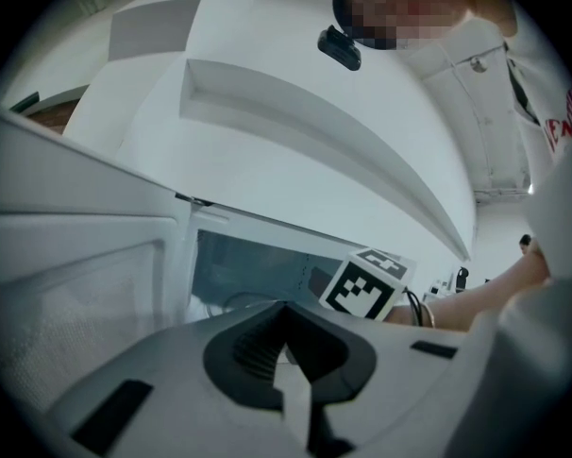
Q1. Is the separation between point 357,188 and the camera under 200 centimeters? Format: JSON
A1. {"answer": true}

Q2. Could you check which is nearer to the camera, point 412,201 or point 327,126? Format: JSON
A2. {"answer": "point 327,126"}

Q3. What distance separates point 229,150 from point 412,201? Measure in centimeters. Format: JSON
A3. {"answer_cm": 117.5}

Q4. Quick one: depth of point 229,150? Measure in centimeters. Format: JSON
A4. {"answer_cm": 45.7}

